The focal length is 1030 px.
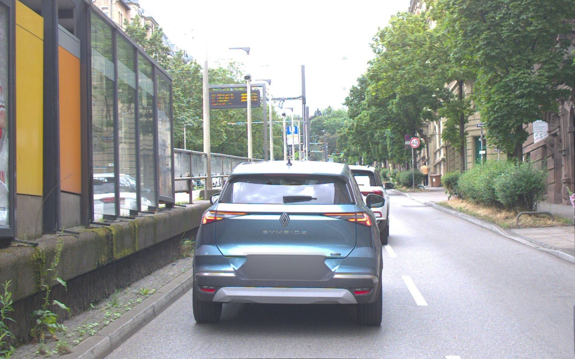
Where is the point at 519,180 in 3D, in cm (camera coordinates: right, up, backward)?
(557, -10, -2448)

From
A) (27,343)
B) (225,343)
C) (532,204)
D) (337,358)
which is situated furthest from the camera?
(532,204)

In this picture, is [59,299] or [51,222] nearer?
[59,299]

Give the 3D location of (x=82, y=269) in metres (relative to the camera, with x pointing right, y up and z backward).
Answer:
(-1.75, -0.80, -8.84)

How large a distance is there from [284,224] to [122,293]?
2939 mm

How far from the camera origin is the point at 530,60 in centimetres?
2494

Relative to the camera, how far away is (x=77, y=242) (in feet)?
27.9

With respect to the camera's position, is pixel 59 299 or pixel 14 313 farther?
pixel 59 299

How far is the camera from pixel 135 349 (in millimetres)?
8438

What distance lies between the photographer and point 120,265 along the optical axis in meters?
10.6

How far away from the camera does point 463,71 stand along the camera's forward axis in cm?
3408

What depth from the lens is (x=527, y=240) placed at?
21.1 metres

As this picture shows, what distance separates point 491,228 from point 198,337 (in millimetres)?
18241

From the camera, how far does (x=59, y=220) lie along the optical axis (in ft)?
29.6

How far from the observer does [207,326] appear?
9.16m

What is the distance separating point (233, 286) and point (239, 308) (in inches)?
8.0

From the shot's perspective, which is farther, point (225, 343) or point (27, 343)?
point (225, 343)

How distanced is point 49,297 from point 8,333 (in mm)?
1637

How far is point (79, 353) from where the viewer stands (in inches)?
295

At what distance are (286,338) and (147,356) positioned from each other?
1448 mm

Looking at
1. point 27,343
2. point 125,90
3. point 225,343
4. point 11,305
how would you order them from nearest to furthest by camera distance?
point 11,305
point 27,343
point 225,343
point 125,90

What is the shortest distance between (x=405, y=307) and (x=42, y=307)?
4.53 m

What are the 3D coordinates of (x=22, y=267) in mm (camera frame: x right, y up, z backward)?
(-1850, -640, -7210)
